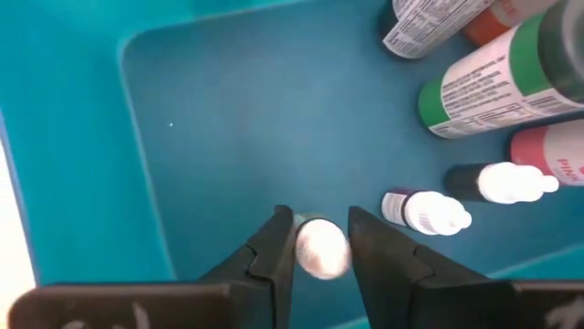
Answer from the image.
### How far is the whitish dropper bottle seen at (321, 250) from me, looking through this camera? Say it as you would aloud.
Nine centimetres.

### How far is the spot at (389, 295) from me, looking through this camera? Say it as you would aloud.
Seven centimetres.

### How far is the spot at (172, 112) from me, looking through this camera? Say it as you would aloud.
Fourteen centimetres.

